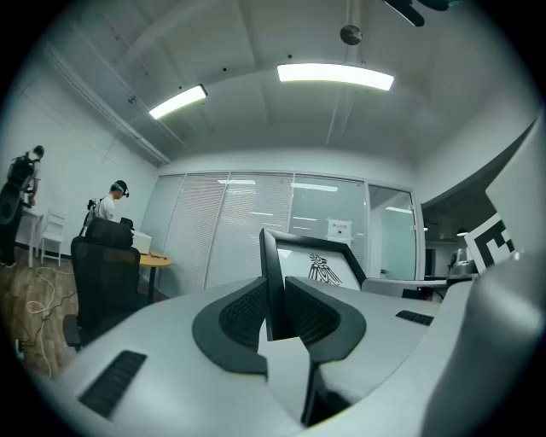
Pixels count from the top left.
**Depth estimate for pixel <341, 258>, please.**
Roughly 0.18 meters from the viewpoint.

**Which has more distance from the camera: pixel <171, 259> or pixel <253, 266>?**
The farther one is pixel <171, 259>.

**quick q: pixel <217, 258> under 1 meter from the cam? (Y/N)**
N

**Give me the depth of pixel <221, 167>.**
2.41 meters, roughly.

